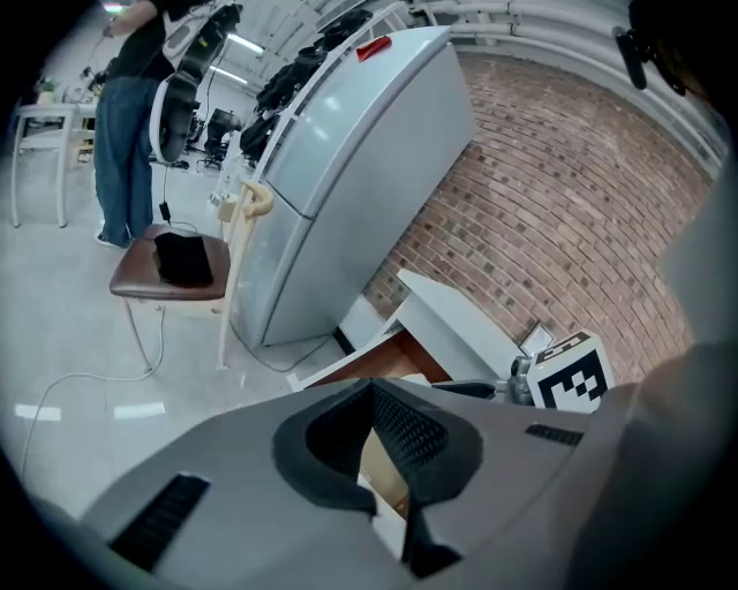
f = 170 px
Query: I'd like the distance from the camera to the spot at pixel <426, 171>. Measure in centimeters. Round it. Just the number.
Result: 62
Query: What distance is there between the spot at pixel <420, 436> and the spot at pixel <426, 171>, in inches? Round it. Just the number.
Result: 33
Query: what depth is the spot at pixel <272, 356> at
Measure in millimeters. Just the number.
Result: 759
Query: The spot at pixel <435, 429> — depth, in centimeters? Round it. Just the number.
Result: 6
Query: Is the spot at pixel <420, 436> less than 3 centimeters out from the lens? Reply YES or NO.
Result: NO.
